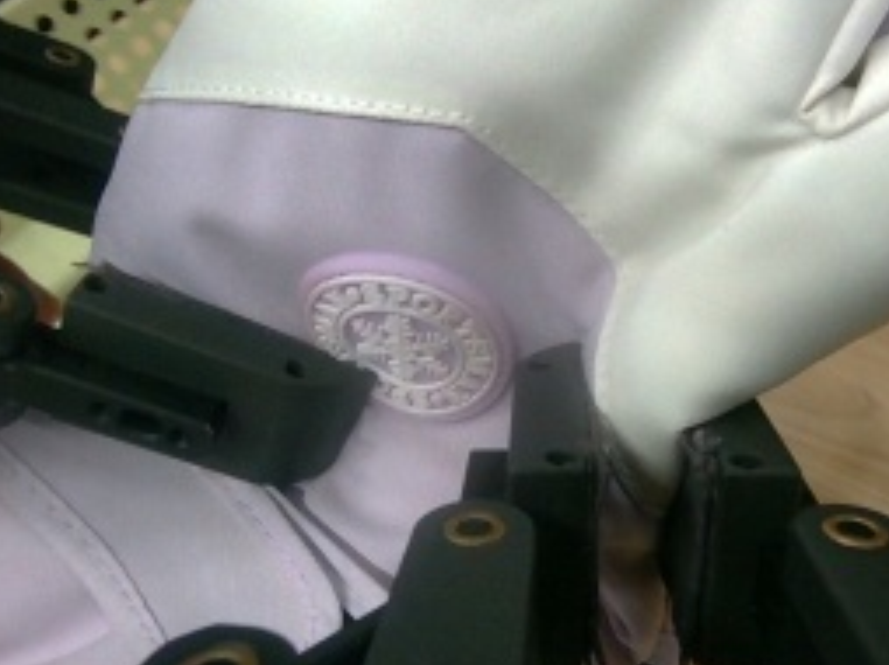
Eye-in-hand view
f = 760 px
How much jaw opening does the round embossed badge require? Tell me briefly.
My estimate is 1.6 centimetres.
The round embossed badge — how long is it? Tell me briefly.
around 2.7 centimetres
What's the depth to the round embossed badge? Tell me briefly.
I'd estimate 9.5 centimetres.
